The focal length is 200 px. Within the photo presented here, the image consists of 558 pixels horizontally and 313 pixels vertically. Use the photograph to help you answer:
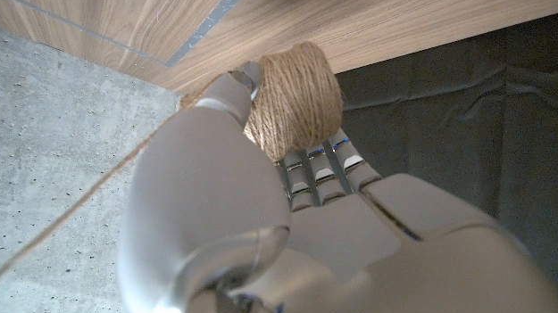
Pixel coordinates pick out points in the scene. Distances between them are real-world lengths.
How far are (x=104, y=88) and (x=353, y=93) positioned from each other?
75.8 cm

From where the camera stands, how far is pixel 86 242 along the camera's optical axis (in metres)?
0.613

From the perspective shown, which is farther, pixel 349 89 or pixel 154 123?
pixel 154 123

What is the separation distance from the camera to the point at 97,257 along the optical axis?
2.079ft

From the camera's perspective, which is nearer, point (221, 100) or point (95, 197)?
point (221, 100)

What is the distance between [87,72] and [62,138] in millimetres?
197

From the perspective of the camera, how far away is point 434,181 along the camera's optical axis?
295 mm

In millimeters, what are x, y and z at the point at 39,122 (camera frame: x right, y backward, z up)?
(-663, -540, 86)

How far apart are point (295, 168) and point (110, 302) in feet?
2.972

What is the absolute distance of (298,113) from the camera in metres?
0.118

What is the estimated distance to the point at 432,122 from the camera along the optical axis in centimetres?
30.9

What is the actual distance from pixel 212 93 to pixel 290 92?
0.048m

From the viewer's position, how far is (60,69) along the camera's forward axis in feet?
1.853

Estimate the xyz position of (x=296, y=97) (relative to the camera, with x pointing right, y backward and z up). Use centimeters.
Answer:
(1.0, -11.6, 3.1)

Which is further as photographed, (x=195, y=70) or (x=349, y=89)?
(x=195, y=70)

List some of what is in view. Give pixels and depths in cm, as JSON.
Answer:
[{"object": "twine ball", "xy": [293, 98], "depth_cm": 11.6}]

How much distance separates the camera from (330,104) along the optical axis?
121mm

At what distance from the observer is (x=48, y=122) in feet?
1.811
